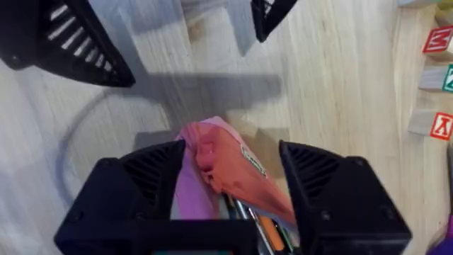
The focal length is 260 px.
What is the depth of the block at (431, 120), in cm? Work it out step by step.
Real size ~ 2.8 cm
Edge pixels: (428, 135), (434, 111)
Size in pixels = sqrt((434 - 428)**2 + (135 - 111)**2) = 25 px
Depth = focal length * real size / size in pixels = 260 * 2.8 / 25 = 29.1 cm
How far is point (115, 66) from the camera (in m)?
0.164
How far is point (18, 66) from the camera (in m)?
0.131
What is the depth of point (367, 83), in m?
0.303
